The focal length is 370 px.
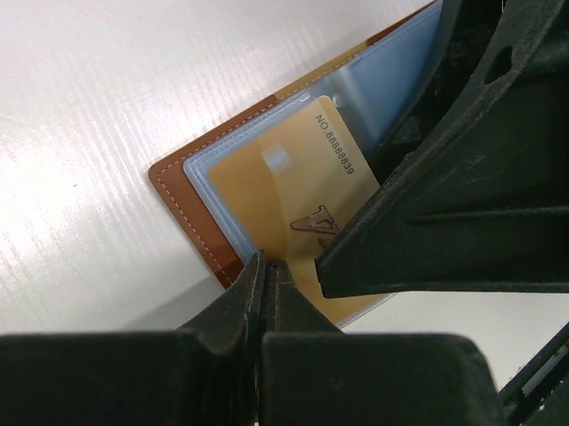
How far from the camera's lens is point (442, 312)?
0.659 ft

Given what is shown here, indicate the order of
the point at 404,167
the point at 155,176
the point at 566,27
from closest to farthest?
1. the point at 566,27
2. the point at 404,167
3. the point at 155,176

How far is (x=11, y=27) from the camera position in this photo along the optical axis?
0.123 meters

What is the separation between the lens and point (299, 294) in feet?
0.339

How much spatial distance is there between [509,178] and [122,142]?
12.7 cm

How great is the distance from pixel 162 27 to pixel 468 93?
112 millimetres

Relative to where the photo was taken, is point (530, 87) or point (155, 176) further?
point (155, 176)

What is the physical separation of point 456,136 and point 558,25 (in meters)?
0.031

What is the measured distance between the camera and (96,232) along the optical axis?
0.132m

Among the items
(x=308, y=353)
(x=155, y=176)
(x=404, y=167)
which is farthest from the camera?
(x=155, y=176)

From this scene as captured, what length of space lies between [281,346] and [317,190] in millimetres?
112

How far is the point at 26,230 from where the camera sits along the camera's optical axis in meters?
0.123

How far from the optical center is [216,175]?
0.459 feet

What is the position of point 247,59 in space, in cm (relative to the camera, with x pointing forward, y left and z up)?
(15.5, 1.5, 6.4)

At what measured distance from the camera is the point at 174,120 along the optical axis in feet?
0.470

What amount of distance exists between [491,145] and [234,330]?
0.267 feet

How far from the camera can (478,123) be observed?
9.6cm

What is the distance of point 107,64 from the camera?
134 mm

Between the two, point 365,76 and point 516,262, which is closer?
point 516,262

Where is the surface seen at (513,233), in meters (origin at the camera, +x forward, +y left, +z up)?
(0.109, -0.068, -0.006)

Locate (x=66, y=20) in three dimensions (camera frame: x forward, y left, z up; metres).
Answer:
(0.129, 0.075, 0.067)

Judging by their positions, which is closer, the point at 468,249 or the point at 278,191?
the point at 468,249

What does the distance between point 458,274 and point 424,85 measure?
67 millimetres
